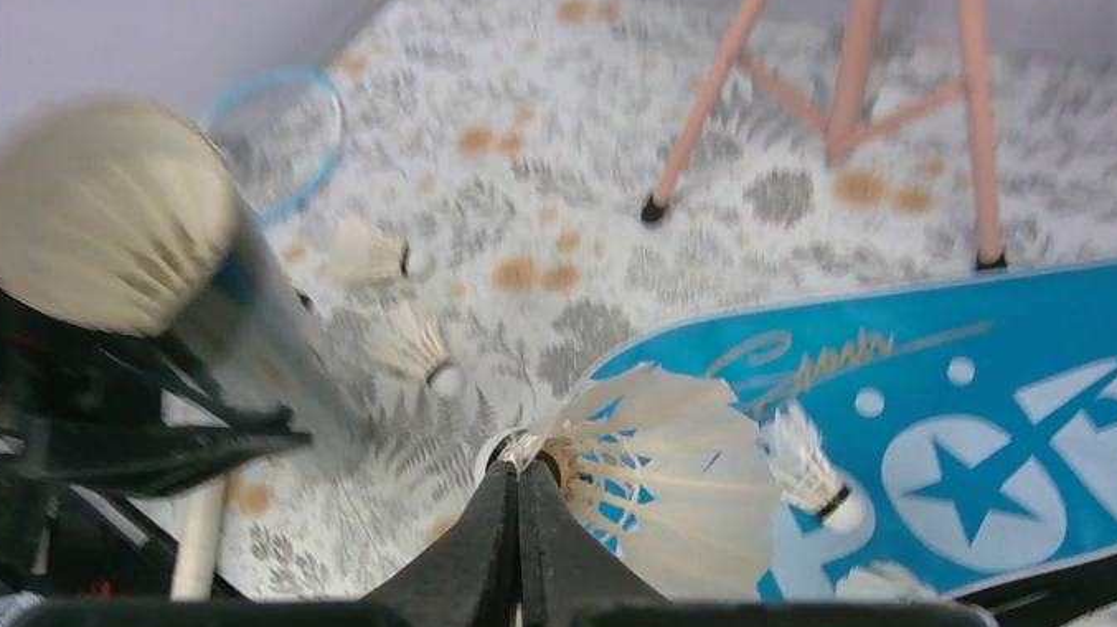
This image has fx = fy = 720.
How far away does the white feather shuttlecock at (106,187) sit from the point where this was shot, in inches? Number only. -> 7.4
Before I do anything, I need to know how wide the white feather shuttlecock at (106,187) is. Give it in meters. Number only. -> 0.062
